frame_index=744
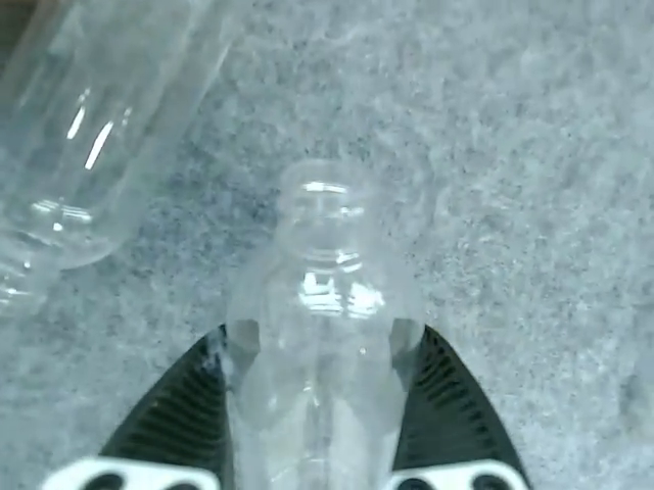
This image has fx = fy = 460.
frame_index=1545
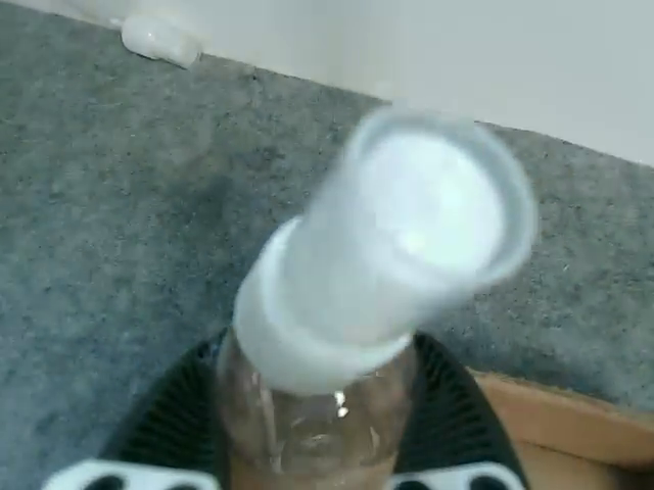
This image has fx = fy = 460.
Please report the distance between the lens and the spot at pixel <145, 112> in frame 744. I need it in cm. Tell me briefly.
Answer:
The camera is 14.1 centimetres from the spot at pixel <145, 112> in frame 744.
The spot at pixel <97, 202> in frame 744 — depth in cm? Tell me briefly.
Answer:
I'd say 14.0 centimetres.
